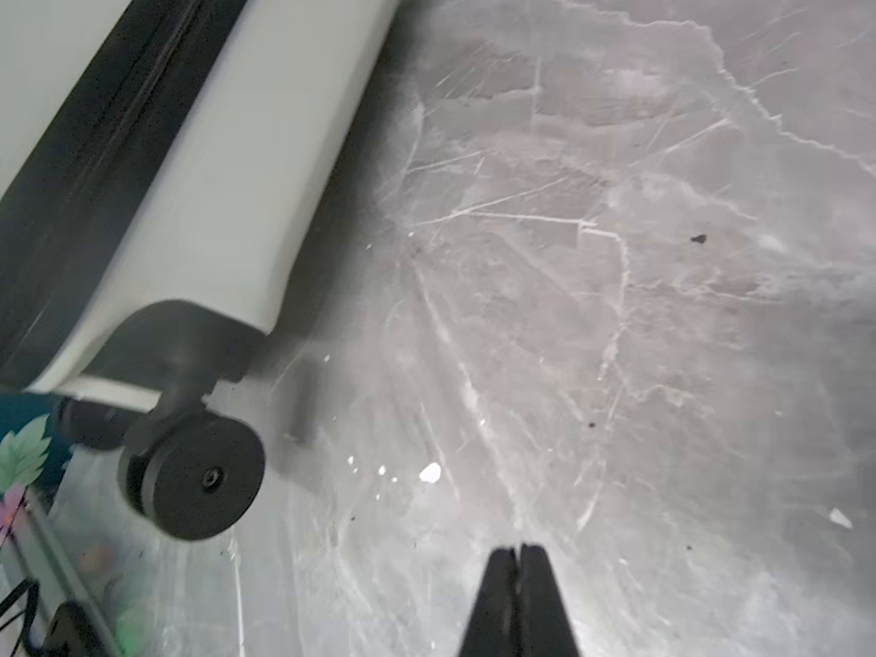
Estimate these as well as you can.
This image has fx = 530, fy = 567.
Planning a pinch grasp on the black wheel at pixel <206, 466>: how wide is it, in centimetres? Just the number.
5.6
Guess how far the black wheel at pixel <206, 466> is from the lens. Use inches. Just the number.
10.5
